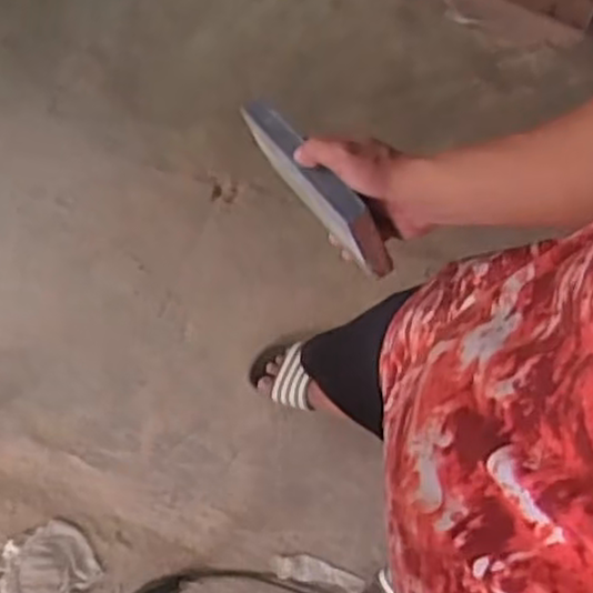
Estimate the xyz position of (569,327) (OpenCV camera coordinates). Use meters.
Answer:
(0.110, 0.012, 0.327)

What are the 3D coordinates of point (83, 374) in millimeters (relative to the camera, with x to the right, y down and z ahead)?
(-386, 140, 1507)

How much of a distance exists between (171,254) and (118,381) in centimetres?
24.9

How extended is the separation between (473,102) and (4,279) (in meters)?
0.939

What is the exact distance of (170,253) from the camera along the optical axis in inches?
59.64

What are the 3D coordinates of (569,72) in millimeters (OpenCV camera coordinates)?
(515, -423, 1514)

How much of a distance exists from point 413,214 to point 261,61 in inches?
42.61

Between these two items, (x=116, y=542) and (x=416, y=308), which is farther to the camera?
(x=116, y=542)

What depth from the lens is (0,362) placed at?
1522 millimetres

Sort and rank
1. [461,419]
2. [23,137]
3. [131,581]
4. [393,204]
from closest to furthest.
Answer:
[461,419], [393,204], [131,581], [23,137]

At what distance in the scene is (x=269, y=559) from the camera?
1.430 metres

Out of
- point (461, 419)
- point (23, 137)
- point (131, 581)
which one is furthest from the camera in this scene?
point (23, 137)

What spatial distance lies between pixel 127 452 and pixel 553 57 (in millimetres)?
1077

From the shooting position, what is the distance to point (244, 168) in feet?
5.091

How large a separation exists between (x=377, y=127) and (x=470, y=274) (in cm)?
91.6

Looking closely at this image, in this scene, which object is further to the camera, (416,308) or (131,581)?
(131,581)

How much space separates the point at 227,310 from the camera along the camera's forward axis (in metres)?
1.473

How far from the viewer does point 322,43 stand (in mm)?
1636

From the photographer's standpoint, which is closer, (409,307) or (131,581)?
(409,307)

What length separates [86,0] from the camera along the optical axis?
1697mm

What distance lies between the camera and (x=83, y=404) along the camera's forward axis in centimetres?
150.4

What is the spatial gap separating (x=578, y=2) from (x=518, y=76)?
0.541 feet

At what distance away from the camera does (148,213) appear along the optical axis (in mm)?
1536
